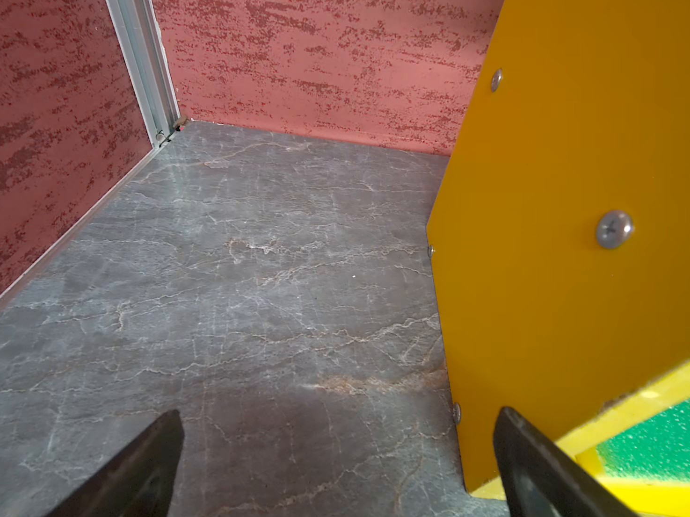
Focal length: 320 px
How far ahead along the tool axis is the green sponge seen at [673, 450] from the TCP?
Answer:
About 0.035m.
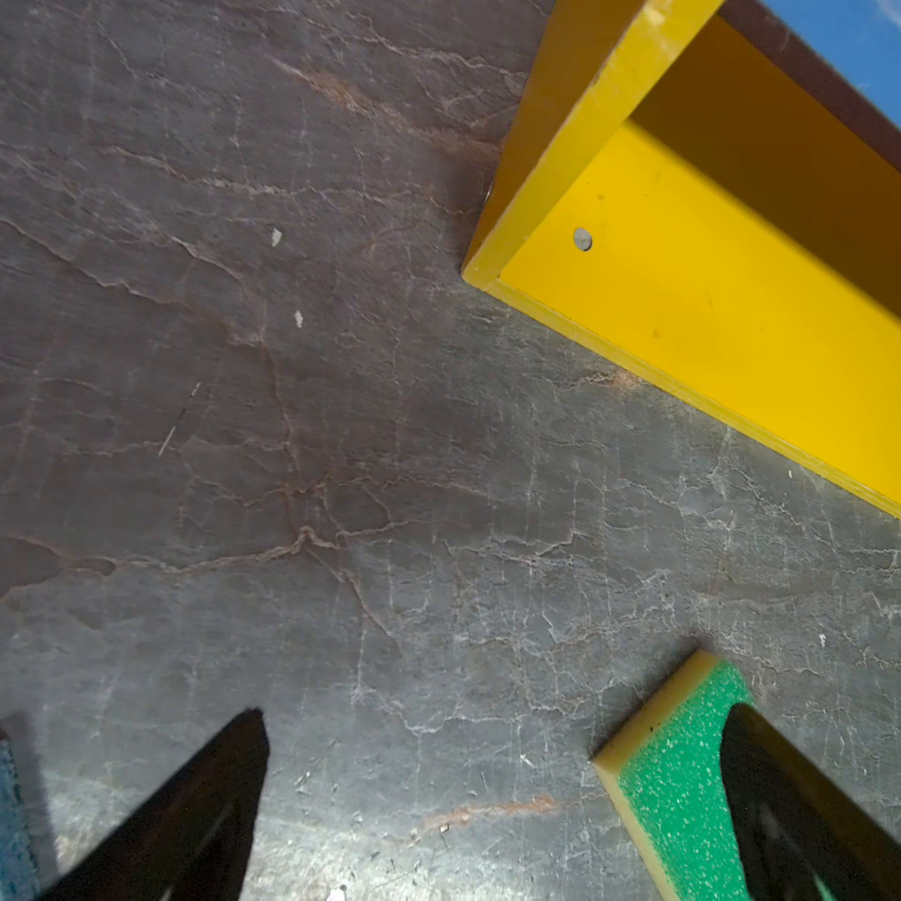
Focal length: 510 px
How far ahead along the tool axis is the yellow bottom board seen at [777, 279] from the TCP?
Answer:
About 0.210m.
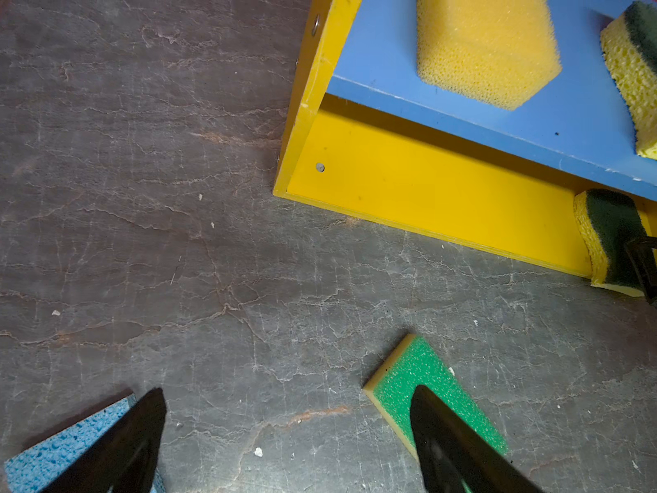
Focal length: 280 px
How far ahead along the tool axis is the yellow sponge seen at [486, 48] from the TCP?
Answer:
About 0.107m.
